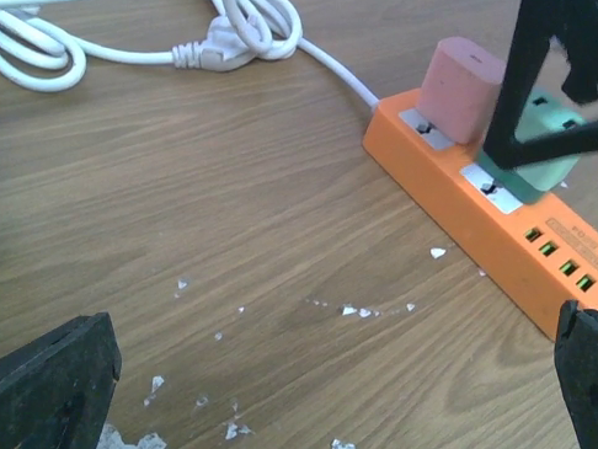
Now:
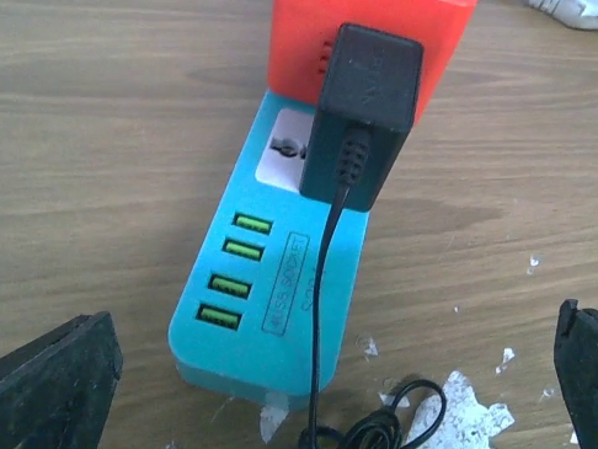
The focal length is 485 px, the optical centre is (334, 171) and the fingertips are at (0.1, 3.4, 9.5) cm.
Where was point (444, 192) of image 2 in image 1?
[82, 250]
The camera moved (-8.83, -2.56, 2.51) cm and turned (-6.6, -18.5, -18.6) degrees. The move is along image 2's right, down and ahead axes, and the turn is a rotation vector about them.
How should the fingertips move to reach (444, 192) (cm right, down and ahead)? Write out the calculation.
Same point in image 1: (82, 250)
Lens distortion: small
Without the rotation = (82, 250) rotated by (6.6, 18.5, 18.6) degrees = (254, 137)
Shift in x = 254 − 444 = -190 px
Pixels from centre = 254 − 334 = -80 px
Depth = (focal length × move right − pixels from centre × move ahead) ÷ shift = (485 × (-8.83) − (-80) × 2.51) ÷ (-190) = (-4282.55 − (-200.8)) ÷ (-190) = -4081.75 ÷ (-190) = 21.5 cm
Right of the camera = (x − centre x) × depth ÷ focal length = (444 − 334) × 21.5 ÷ 485 = 4.9 cm
Down from the camera = (y − centre y) × depth ÷ focal length = (192 − 171) × 21.5 ÷ 485 = 0.9 cm
From the fingertips = (right, down, depth) − fingertips = (4.9, 0.9, 21.5) − (0.1, 3.4, 9.5) = (4.8, -2.5, 12.0) cm
Would the fingertips close on that exact spot? no
